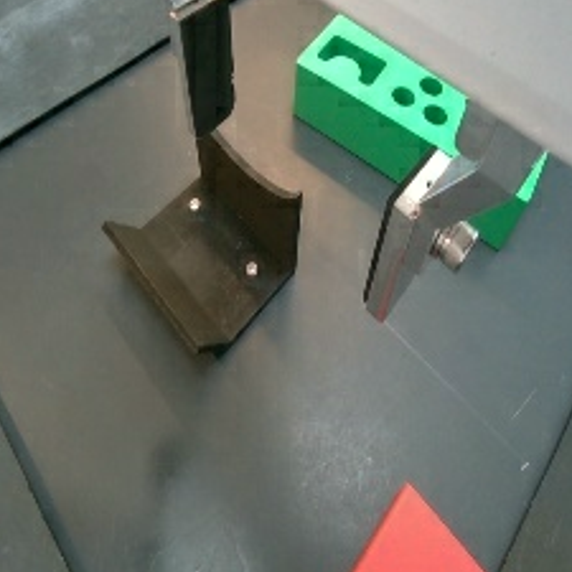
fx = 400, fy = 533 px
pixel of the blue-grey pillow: not visible
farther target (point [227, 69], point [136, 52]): point [136, 52]
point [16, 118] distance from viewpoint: 15.4 in
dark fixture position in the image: [209, 255]
